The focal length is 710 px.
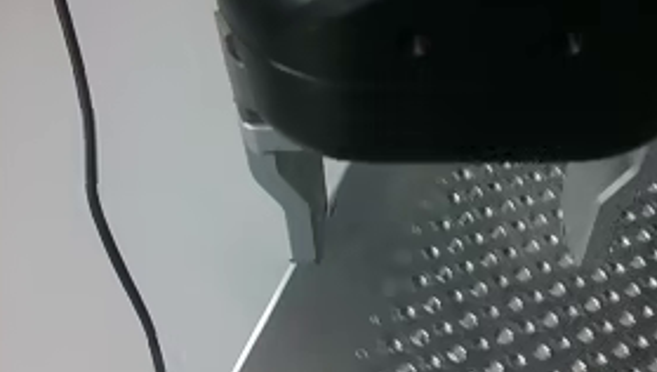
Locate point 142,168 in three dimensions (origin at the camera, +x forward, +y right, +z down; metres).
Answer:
(0.391, -0.098, -0.009)

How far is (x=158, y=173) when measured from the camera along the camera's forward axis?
39.0 cm

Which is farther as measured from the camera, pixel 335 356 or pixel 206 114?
pixel 206 114

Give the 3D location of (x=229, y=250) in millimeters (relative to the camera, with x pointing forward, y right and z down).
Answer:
(368, -50, 33)

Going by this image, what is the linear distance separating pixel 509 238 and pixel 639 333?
0.085 metres

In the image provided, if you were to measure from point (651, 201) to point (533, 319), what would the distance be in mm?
123

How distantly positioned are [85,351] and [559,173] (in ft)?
0.909

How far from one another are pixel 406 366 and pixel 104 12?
0.280 meters

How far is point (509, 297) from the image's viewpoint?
368mm

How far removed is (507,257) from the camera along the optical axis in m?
0.382

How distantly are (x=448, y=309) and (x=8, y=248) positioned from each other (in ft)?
0.707

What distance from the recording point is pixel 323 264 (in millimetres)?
364

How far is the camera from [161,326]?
0.341 m

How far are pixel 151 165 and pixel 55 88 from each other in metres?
0.074

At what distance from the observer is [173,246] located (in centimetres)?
36.6

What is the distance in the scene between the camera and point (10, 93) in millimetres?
407

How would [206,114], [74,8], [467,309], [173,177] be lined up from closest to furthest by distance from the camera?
[467,309], [173,177], [206,114], [74,8]

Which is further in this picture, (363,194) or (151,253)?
(363,194)

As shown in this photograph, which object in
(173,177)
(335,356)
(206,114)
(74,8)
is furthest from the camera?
(74,8)

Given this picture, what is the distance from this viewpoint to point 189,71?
0.435 metres

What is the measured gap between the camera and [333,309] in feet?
1.149

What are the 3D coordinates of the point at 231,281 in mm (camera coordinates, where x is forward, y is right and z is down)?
(358, -48, 47)
